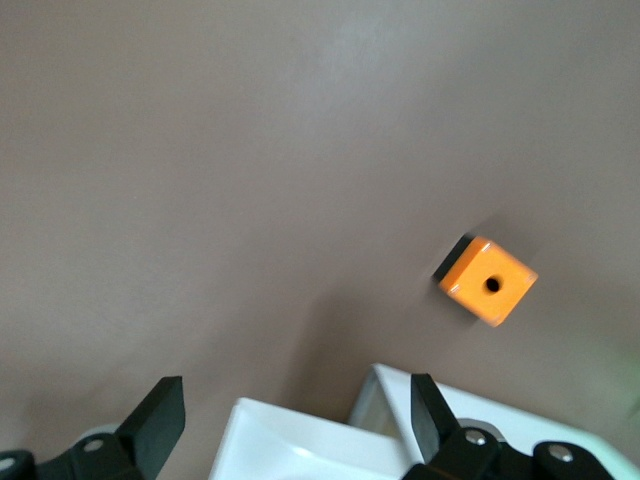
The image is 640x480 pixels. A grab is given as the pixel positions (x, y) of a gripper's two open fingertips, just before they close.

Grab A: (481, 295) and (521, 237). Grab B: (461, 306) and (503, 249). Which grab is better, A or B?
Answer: B

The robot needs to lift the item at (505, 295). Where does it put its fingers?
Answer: [[457, 304], [506, 251]]

